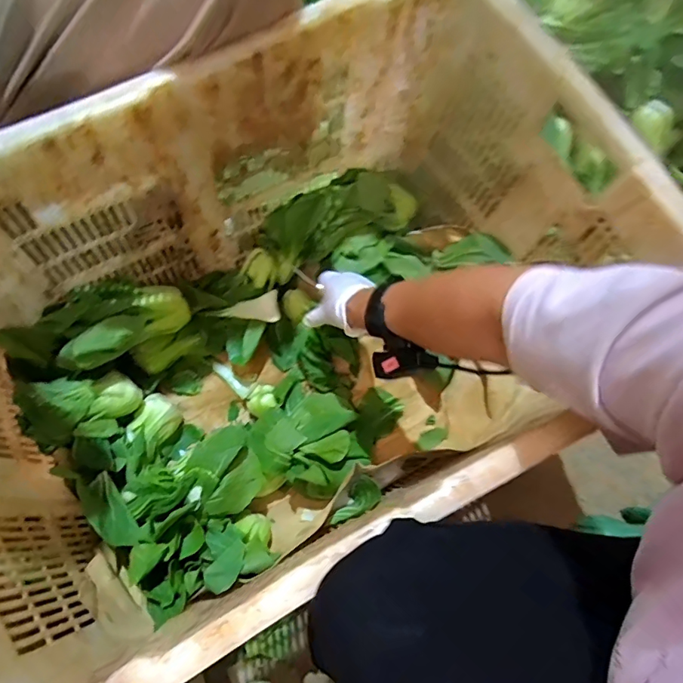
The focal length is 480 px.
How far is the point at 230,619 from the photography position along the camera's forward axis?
11.30 inches

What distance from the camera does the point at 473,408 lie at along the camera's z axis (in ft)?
2.250

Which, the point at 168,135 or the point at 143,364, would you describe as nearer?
the point at 168,135

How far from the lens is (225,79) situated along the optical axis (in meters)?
0.472

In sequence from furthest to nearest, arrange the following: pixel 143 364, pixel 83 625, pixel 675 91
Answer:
pixel 675 91
pixel 143 364
pixel 83 625

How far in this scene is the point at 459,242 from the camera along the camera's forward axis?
0.674 meters

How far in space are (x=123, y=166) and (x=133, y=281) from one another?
0.599 feet

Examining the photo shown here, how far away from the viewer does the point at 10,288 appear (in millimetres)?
507

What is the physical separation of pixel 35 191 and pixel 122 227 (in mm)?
107

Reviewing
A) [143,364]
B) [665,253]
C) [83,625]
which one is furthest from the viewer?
[143,364]

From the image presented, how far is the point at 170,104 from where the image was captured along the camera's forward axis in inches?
18.18

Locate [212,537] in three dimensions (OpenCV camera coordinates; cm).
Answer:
(-15.6, 23.8, 52.8)

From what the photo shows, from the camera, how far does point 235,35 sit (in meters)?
0.468

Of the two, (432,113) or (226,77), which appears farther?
(432,113)

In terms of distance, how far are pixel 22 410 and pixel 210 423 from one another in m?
0.237

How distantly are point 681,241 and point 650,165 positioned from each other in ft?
0.240

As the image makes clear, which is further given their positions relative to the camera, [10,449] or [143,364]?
[143,364]

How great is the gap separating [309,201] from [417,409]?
333mm

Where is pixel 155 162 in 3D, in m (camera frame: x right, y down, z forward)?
(-0.193, -0.174, 0.506)

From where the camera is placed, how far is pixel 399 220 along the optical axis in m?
0.714

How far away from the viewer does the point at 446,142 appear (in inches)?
26.44

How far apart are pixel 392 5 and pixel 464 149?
0.178 metres

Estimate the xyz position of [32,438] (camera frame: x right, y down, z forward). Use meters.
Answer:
(-0.369, 0.117, 0.526)
